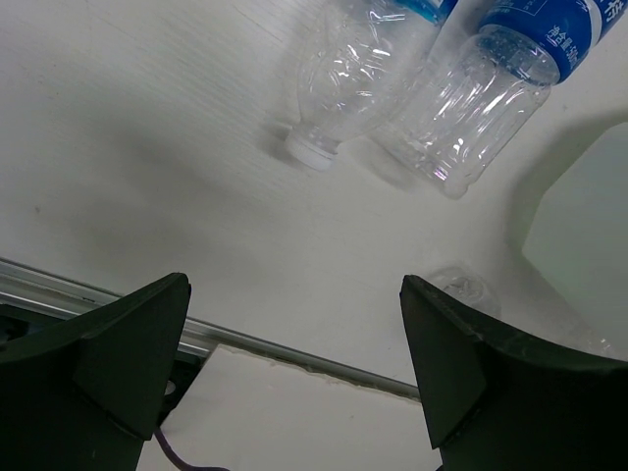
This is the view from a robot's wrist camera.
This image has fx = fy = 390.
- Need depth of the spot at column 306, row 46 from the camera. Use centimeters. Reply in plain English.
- About 24.0 cm.
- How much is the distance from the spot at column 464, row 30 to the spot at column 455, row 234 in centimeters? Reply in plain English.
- About 16.4 cm apart.
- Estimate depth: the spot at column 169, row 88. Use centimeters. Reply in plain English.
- Approximately 23.6 cm.
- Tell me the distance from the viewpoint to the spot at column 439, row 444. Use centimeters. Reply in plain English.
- The spot at column 439, row 444 sits about 10.5 cm away.
